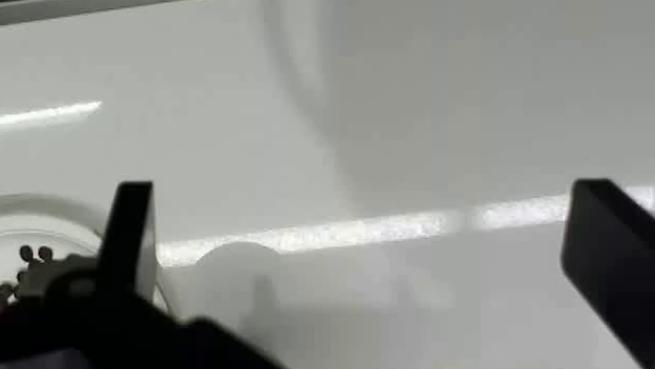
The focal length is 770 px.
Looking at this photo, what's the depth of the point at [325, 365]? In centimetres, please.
about 43.4 centimetres
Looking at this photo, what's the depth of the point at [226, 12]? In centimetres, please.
about 37.9 centimetres
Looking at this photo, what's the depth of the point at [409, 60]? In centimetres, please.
about 39.3 centimetres
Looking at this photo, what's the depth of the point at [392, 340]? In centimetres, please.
about 43.3 centimetres
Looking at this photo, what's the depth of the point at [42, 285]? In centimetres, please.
about 40.5 centimetres
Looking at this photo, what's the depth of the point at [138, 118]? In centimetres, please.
about 38.9 centimetres
